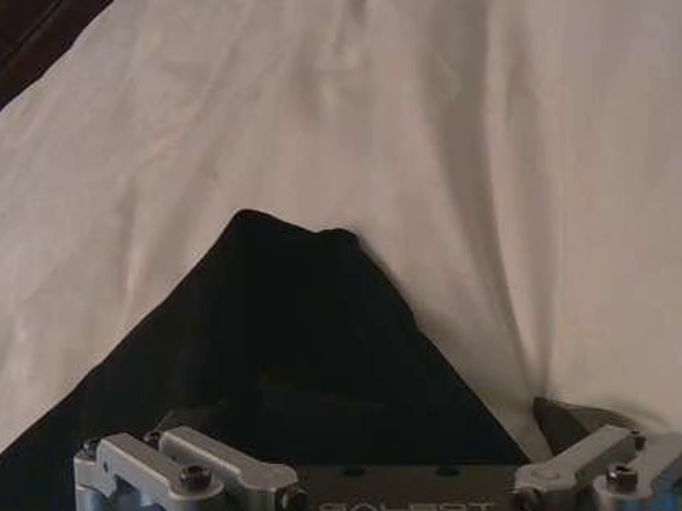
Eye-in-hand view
> How far off is the point at x=598, y=327 from the point at x=8, y=254 in centimeters? Just the number.
62.0
> Looking at this photo, what's the depth of the point at x=266, y=124 in centimeters? Just the number.
38.6
> If I drew a straight line from the point at x=464, y=347 to the point at x=197, y=38, how long would it be in centimeters? Just the number.
55.7
> From this vantage point, how far off is the point at x=598, y=327 in centimeters? Just the number.
18.2
> Estimate how far the point at x=298, y=77 lies from the point at x=266, y=124 in the physical scene. Give it in centimeters. Just the number.
3.5
> What's the depth to the point at x=8, y=254 in centimeters? Just the number.
64.8
